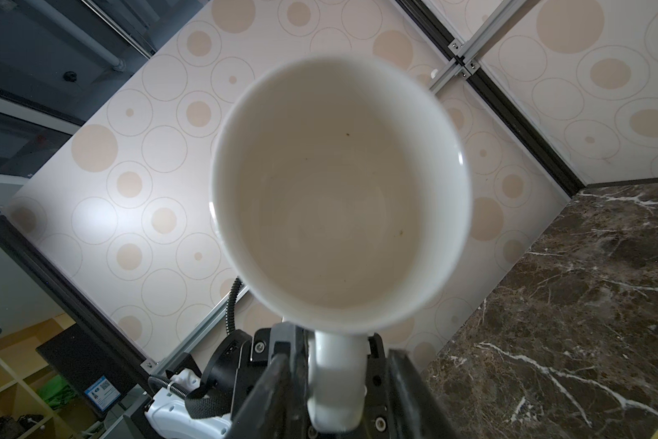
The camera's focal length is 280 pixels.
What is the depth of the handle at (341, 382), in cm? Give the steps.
True size ≈ 1.9 cm
Edges: (308, 381), (364, 383)
Size in the image = √((364 - 308)² + (383 - 381)²) = 56 px
Depth = focal length · true size / size in the image = 280 · 1.9 / 56 = 9.5 cm
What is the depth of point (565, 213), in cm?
64.8
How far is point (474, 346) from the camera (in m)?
0.568
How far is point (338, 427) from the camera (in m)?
0.095
